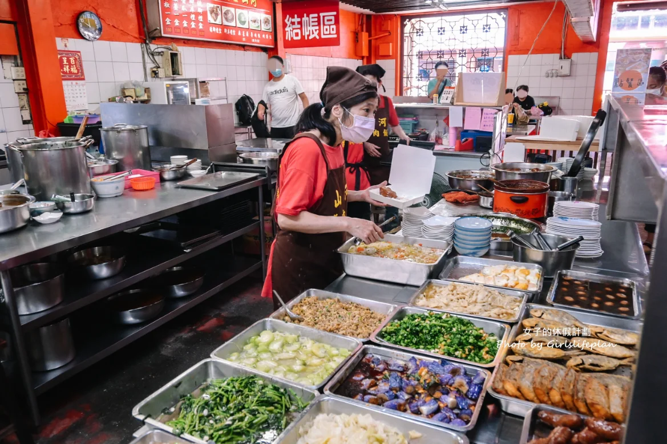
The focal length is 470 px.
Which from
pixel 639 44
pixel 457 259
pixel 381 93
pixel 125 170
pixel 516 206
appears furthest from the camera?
pixel 639 44

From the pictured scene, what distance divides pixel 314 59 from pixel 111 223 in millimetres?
7667

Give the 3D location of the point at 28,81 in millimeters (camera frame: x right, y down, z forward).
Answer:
(-3193, -1474, 4961)

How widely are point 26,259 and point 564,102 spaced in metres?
10.5

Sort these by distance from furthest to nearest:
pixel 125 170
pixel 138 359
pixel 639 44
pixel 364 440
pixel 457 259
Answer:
pixel 639 44 → pixel 125 170 → pixel 138 359 → pixel 457 259 → pixel 364 440

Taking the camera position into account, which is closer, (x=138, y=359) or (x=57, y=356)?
(x=57, y=356)

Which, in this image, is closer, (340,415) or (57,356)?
(340,415)

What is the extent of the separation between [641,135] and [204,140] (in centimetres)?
403

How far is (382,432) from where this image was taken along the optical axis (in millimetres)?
1249

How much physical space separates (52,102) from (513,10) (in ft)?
30.0

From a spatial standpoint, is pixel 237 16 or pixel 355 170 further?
pixel 237 16

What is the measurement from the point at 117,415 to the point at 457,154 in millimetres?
3941

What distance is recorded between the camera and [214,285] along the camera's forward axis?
4020 millimetres

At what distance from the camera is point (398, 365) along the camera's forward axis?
1.56m

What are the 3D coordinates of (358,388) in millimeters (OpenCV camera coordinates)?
(75, 509, 1448)

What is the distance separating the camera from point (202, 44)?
691 cm

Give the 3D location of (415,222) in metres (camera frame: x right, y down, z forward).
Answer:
(0.47, 0.00, 2.71)

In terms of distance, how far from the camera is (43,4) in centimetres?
485

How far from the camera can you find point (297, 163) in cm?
212

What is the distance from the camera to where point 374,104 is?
7.64 feet

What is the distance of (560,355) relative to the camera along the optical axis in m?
1.48

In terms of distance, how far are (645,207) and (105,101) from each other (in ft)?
18.8

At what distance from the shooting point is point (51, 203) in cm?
319
